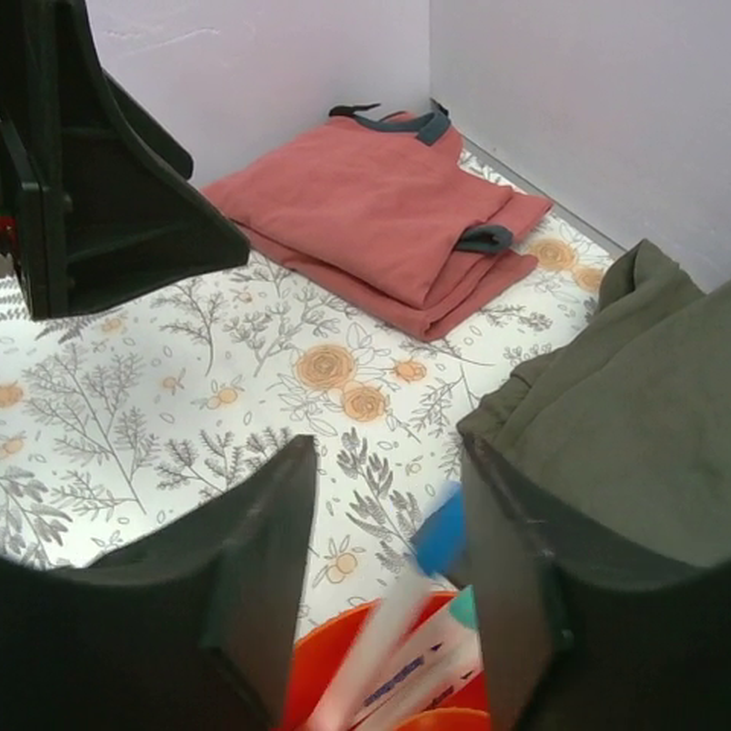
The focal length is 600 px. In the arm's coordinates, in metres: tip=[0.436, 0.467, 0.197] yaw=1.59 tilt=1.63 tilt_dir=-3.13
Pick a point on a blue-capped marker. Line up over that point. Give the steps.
Blue-capped marker: at (367, 661)
Where the gripper would land: (399, 671)
Offset right in the image ~ -0.009 m
Offset up in the image ~ -0.021 m
Image right, in the arm's axes = (cos(yaw), sin(yaw)) = (cos(1.59), sin(1.59)) = (-0.019, 1.000)
Image up, in the arm's axes = (-sin(yaw), cos(yaw)) = (-1.000, -0.019)
Move = offset right * image right + offset up * image up = -0.009 * (-0.019, 1.000) + (-0.021) * (-1.000, -0.019) = (0.021, -0.009) m
New position = tip + move = (0.436, 0.467) + (0.021, -0.009) = (0.457, 0.458) m
Length of the move = sqrt(0.021**2 + (-0.009)**2) = 0.023 m
Lined up before the move (within 0.02 m)? 0.023 >= 0.02, so no
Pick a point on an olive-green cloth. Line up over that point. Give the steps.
Olive-green cloth: at (695, 422)
Where the gripper would land: (399, 671)
Offset right in the image ~ 0.161 m
Offset up in the image ~ 0.112 m
Image right, in the arm's axes = (cos(yaw), sin(yaw)) = (cos(1.59), sin(1.59)) = (-0.019, 1.000)
Image up, in the arm's axes = (-sin(yaw), cos(yaw)) = (-1.000, -0.019)
Move = offset right * image right + offset up * image up = 0.161 * (-0.019, 1.000) + 0.112 * (-1.000, -0.019) = (-0.115, 0.159) m
New position = tip + move = (0.436, 0.467) + (-0.115, 0.159) = (0.321, 0.626) m
Length of the move = sqrt((-0.115)**2 + 0.159**2) = 0.196 m
Lined up before the move (within 0.02 m)? 0.196 >= 0.02, so no
